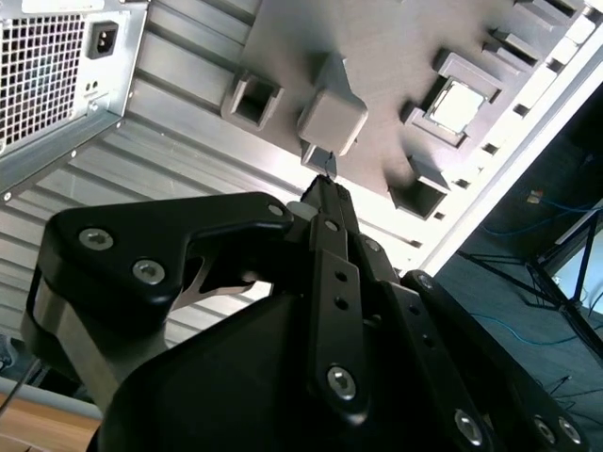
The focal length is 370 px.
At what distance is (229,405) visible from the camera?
0.193 ft

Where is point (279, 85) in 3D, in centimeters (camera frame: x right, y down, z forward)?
(-1.8, -11.7, 31.4)

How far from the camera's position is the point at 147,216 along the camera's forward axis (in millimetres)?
88

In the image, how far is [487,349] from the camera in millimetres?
95

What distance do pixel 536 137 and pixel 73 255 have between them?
378 millimetres

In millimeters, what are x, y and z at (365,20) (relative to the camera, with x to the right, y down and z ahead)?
(50, -157, 286)

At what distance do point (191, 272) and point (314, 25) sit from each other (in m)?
0.258

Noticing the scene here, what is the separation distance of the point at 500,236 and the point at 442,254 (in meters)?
1.162

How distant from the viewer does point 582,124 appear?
116.2 centimetres

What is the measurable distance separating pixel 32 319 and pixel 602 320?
1928 mm

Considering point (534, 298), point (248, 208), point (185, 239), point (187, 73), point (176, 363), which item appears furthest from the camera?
point (534, 298)

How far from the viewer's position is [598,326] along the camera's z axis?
1546mm

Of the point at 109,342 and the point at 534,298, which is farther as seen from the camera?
the point at 534,298

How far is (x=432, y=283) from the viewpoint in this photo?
0.394 feet

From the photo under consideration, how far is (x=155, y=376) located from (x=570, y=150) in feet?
4.874

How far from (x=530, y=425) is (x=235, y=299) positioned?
401 millimetres

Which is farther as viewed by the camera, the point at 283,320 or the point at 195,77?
the point at 195,77

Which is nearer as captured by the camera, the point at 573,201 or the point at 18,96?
the point at 18,96

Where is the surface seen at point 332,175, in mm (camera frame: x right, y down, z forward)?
(26, -40, 314)

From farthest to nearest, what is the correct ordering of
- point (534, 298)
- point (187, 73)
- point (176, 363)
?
point (534, 298) → point (187, 73) → point (176, 363)

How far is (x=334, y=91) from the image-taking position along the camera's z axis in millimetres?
182

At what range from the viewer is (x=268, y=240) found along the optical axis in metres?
0.110

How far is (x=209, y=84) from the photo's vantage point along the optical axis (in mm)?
322
